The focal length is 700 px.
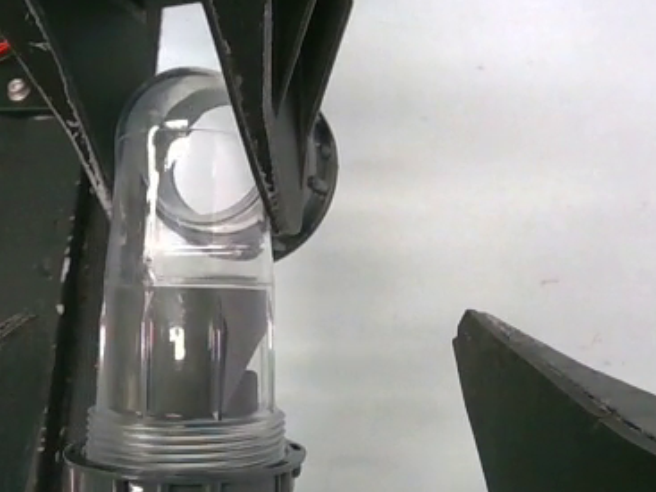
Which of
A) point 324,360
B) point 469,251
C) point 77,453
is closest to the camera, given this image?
point 77,453

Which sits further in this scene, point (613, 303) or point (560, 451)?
point (613, 303)

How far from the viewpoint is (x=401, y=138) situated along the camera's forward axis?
44.7 cm

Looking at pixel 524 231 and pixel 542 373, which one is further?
pixel 524 231

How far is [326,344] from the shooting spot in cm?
38.7

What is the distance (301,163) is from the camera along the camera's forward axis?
8.62 inches

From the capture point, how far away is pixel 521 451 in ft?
0.387

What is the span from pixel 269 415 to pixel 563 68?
0.365 m

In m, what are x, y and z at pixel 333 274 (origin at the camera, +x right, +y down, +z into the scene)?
(0.002, 0.016, 0.405)

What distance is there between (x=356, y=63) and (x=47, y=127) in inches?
8.20

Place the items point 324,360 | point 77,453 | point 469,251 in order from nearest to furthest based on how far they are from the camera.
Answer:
point 77,453
point 324,360
point 469,251

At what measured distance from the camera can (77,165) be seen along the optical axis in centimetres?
42.8

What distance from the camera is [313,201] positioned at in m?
0.230

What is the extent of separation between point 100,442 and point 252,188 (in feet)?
0.271

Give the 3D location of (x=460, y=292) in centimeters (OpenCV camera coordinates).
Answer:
(7.4, 2.6, 40.4)

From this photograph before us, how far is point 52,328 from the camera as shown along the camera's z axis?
15.05 inches

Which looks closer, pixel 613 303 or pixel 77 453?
pixel 77 453

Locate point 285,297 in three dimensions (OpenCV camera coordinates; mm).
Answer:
(-25, 29, 398)

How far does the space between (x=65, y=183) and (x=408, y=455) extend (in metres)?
0.259

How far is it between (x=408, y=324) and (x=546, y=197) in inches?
4.67

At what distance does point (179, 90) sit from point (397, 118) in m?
0.261

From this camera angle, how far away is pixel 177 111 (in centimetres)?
20.5

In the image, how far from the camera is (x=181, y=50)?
0.473 meters
